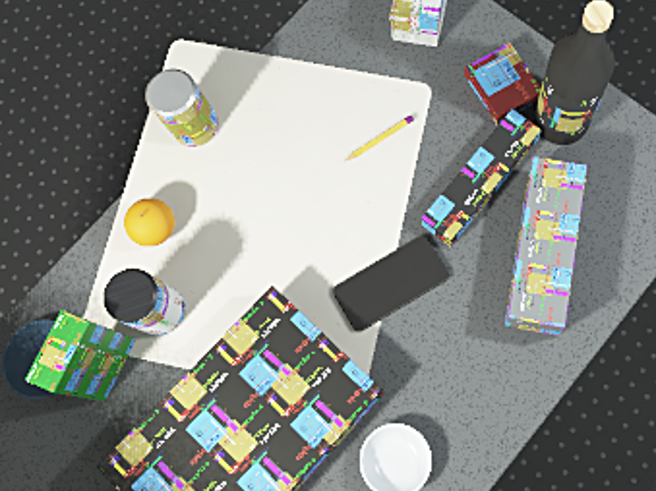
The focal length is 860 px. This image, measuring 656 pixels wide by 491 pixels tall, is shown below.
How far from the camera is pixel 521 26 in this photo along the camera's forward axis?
120.5 centimetres

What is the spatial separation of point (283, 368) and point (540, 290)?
32.9 centimetres

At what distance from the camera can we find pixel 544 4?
1907 mm

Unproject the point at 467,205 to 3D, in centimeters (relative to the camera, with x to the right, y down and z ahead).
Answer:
(18.2, -5.2, 111.5)

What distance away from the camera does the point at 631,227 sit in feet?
3.67

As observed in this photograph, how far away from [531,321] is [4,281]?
127.8cm

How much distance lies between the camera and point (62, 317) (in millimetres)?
1023

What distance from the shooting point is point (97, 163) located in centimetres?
195.1

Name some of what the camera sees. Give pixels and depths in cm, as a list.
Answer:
- box (240,433): 106.7 cm
- phone (389,283): 113.4 cm
- bottle (575,78): 96.6 cm

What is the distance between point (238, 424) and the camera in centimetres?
107.0

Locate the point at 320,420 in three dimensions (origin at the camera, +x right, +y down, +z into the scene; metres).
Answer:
(-0.008, 0.210, 1.059)

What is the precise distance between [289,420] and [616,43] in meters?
1.25

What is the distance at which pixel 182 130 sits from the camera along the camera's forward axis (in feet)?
3.80

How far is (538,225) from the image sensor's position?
1.06 m

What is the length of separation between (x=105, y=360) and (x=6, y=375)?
14.9 centimetres
